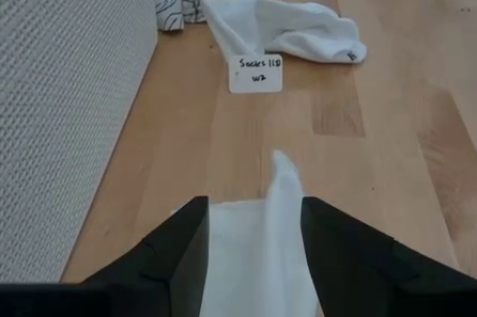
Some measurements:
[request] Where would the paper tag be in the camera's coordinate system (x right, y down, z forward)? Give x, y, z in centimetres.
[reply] (2.9, -7.5, 31.9)
